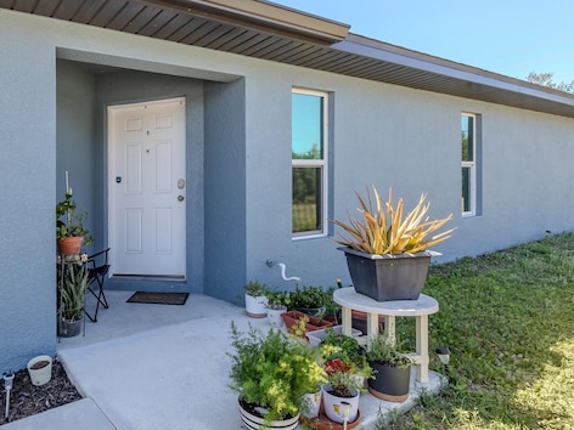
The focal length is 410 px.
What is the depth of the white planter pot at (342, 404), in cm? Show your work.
Edges: (322, 402), (359, 402)
True size ≈ 18.8 cm
Apparent size = 359 − 322 = 37 px
Depth = focal length × true size / apparent size = 410 × 18.8 / 37 = 208.3 cm
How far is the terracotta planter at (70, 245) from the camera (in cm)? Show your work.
Edges: (57, 242), (83, 242)
True size ≈ 20.6 cm
Apparent size = 83 − 57 = 26 px
Depth = focal length × true size / apparent size = 410 × 20.6 / 26 = 324.8 cm
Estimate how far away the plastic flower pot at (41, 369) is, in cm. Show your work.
Edges: (39, 355), (39, 386)
True size ≈ 19.2 cm
Apparent size = 386 − 355 = 31 px
Depth = focal length × true size / apparent size = 410 × 19.2 / 31 = 253.9 cm
